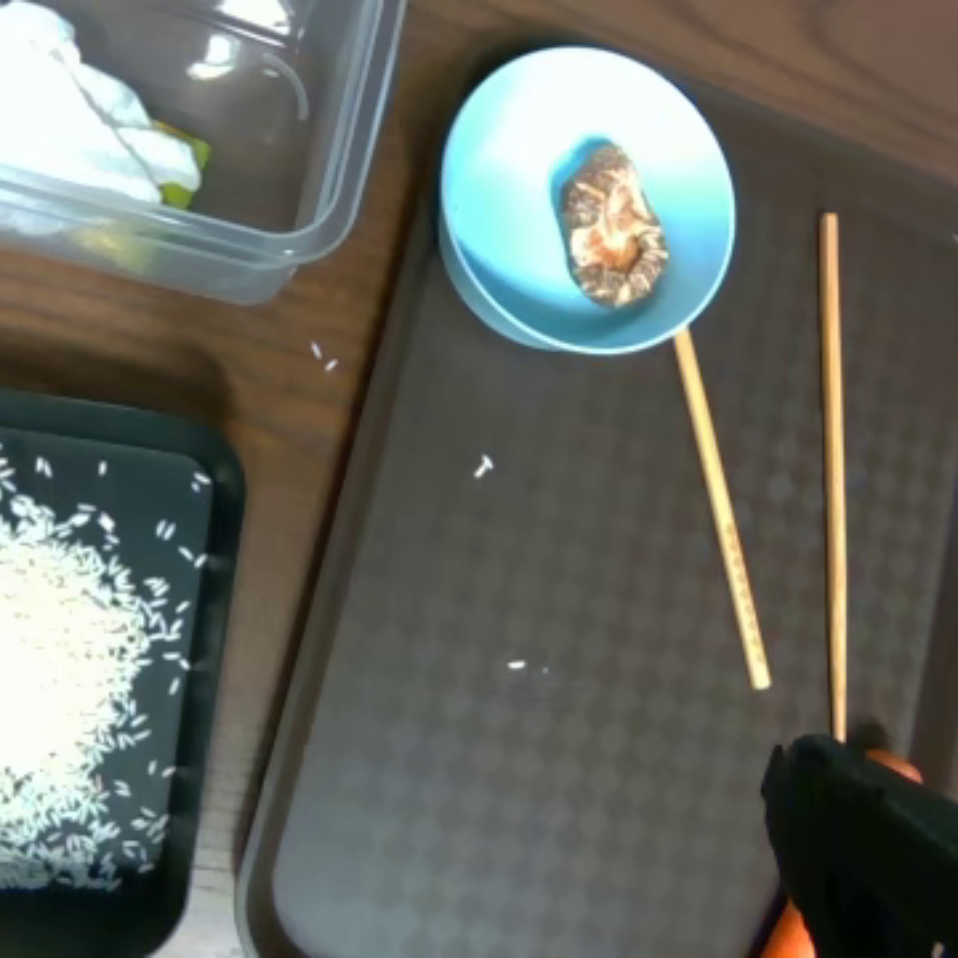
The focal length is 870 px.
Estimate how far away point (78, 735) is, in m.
0.319
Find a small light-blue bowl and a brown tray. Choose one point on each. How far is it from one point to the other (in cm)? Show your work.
Small light-blue bowl: pixel (573, 97), depth ≈ 36.1 cm
Brown tray: pixel (512, 812), depth ≈ 35.1 cm
Gap across the image ≈ 29.7 cm
Depth gap = 36.1 - 35.1 = 1.0 cm
Total distance = √(gap across the image² + depth gap²) = √(29.7² + 1.0²) = 29.7 cm
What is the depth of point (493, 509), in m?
0.359
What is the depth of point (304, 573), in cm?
34.5
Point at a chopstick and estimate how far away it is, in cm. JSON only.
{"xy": [738, 573], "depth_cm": 38.0}
